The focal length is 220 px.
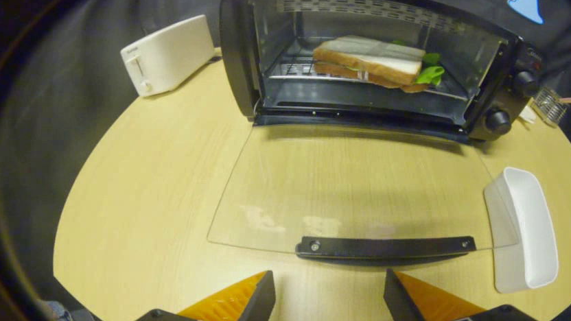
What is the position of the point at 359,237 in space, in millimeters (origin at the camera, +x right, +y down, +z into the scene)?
(58, 71, 163)

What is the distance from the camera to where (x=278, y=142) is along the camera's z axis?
260mm

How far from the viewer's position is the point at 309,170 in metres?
0.223

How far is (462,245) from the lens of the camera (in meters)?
0.123

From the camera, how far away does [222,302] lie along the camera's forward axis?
0.092 metres

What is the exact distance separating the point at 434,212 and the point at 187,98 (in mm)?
432

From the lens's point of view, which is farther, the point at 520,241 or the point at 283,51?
the point at 283,51

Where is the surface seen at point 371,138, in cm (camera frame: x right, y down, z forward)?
(10.1, -3.2, 25.3)

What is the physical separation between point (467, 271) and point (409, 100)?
236 millimetres

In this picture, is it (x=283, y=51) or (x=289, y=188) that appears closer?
(x=289, y=188)

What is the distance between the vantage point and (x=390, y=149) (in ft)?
0.775

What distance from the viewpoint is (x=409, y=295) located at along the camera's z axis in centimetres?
8.3

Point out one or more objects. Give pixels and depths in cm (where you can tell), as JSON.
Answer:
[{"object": "bench", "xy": [155, 185], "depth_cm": 23.2}, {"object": "glass door", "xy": [355, 195]}, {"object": "toaster oven", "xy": [369, 58], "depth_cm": 18.0}]

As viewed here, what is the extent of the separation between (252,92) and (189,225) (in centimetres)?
16.3

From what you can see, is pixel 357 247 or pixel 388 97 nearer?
pixel 357 247

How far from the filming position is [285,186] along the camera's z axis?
0.692 ft

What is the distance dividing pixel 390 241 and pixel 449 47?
326 mm

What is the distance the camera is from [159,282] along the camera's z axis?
0.148 m
